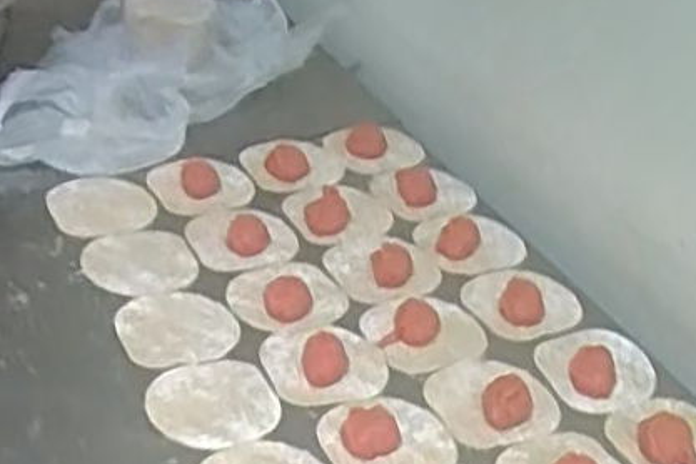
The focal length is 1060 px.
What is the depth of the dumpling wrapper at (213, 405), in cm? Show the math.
Edges: (148, 419), (275, 393)
Physical size ≈ 8.7 cm
Size in pixels = √((275 − 148)² + (419 − 393)²) = 130 px
Distance from the camera = focal length × physical size / size in pixels = 1060 × 8.7 / 130 = 70.9 cm
